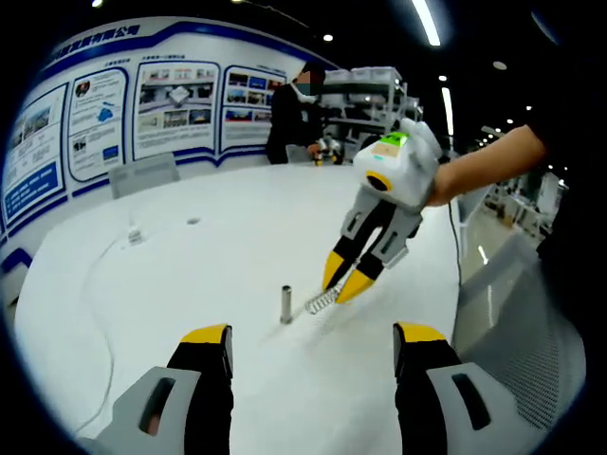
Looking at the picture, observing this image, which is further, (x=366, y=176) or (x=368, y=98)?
(x=368, y=98)

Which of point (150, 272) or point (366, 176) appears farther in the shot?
point (150, 272)

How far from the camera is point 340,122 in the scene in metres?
2.281

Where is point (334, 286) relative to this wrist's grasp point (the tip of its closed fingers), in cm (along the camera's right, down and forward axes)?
(2.6, 0.6, 11.7)

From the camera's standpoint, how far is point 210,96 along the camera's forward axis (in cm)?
161.9

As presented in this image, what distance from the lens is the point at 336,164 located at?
62.05 inches

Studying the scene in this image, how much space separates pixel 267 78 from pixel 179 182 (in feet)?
6.963

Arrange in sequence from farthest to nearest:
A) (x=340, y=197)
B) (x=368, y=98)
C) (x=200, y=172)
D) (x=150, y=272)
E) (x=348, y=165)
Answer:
1. (x=368, y=98)
2. (x=200, y=172)
3. (x=348, y=165)
4. (x=340, y=197)
5. (x=150, y=272)

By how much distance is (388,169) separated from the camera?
0.154 meters

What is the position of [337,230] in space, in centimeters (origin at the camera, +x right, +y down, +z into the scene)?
(6.9, -0.4, 49.2)

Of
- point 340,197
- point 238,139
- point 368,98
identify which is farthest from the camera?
point 368,98

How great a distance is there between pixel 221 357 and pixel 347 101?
13.557 ft

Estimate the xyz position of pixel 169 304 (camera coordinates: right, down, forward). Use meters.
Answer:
(-0.207, 0.107, 0.231)

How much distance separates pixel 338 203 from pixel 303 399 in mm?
607

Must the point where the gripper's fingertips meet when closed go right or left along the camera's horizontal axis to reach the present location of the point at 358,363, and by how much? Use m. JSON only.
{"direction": "right", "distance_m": 0.053}

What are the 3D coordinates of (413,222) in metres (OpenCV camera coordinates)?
(0.107, -0.010, 0.187)

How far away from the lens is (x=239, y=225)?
0.475 m

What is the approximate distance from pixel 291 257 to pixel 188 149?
206.0cm

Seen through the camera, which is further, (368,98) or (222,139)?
(368,98)

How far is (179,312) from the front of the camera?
22.5 centimetres

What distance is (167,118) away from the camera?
1382 millimetres

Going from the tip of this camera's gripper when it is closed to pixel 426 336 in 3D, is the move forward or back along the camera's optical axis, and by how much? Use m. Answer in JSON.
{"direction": "back", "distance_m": 0.036}

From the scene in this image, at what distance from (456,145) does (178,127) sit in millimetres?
5321

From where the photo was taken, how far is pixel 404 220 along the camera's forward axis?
19.3 cm

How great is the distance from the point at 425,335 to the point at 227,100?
8.284 ft

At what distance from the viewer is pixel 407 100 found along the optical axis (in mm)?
2520

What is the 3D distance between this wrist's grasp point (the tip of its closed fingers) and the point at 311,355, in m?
0.121
